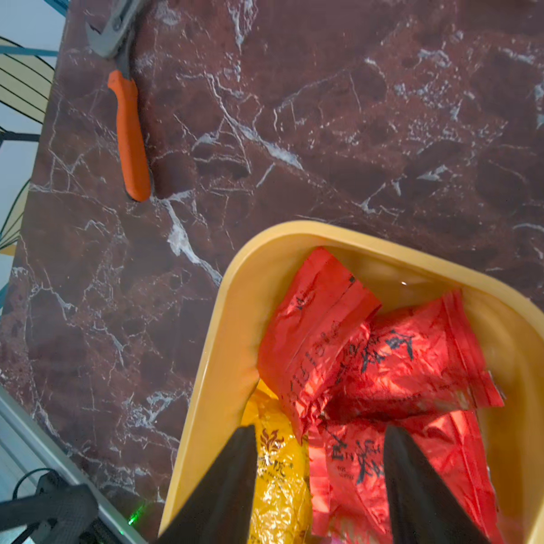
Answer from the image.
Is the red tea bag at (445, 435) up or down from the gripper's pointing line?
down
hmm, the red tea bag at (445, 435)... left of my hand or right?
right
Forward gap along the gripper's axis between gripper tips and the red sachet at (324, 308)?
0.075 m
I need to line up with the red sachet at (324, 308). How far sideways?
right by 0.002 m
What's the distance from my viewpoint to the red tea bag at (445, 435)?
0.132 m
